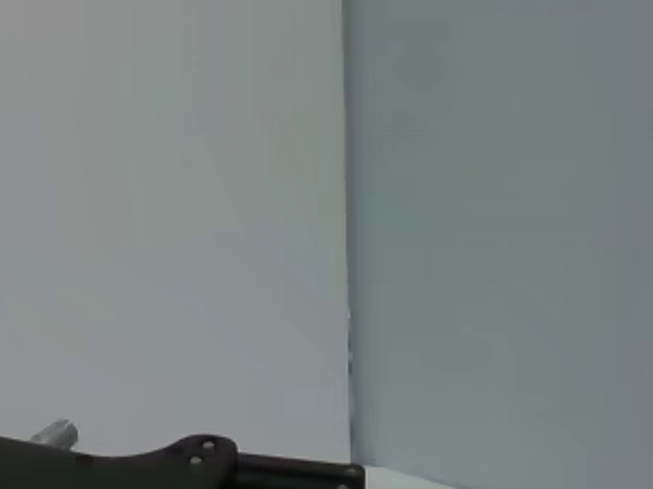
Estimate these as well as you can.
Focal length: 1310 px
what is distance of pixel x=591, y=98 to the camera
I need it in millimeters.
Roughly 755 mm.
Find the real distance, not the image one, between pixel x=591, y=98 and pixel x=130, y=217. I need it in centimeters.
Around 31.5 cm, point to point.
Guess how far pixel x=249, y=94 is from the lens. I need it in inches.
The camera is 36.0 in from pixel x=249, y=94.
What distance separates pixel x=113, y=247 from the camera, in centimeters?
I'd say 86.8 cm.
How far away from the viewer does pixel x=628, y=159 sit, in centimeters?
Around 73.4 cm.
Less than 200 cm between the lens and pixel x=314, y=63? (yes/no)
Yes
